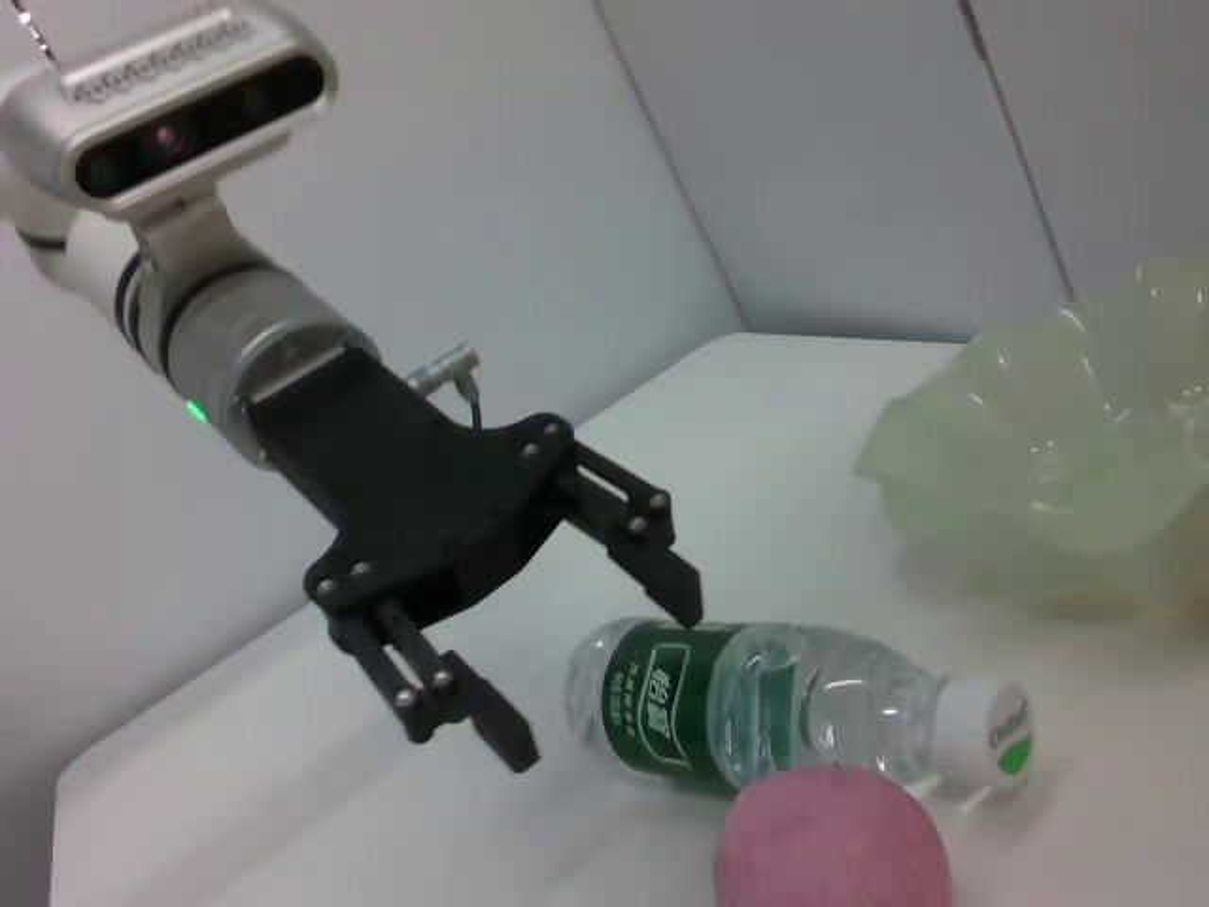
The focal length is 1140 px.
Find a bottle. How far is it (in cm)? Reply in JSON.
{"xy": [720, 707], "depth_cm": 38.6}
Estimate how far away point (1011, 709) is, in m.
0.343
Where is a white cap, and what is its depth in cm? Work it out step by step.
Location: (985, 717)
Endpoints: (976, 784), (990, 679)
Size in pixels = √((990 − 976)² + (784 − 679)²) = 106 px
True size ≈ 3.1 cm
Depth = focal length × true size ÷ size in pixels = 1140 × 3.1 ÷ 106 = 33.3 cm
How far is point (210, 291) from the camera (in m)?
0.378
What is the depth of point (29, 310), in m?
0.747
